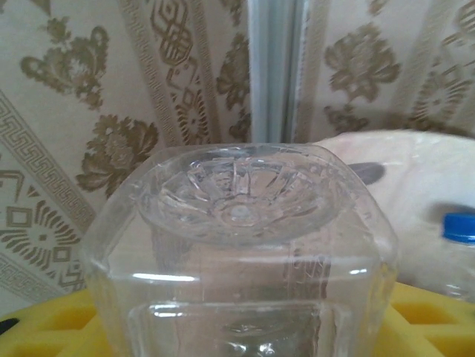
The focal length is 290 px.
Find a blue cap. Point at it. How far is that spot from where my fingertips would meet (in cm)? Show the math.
Where the fingertips would meet: at (245, 284), depth ~ 9.4 cm
Blue cap: at (459, 227), depth ~ 21.2 cm
Ahead = object depth - fingertip depth = 21.2 - 9.4 = 11.8 cm
Right of the fingertips ~ 16.1 cm
Down from the fingertips ~ 0.1 cm
Distance = sqrt(ahead**2 + right**2 + down**2) = sqrt(11.8**2 + 16.1**2 + 0.1**2) = 20.0 cm
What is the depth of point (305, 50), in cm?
28.3
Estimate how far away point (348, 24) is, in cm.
24.5
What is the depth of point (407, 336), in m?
0.057
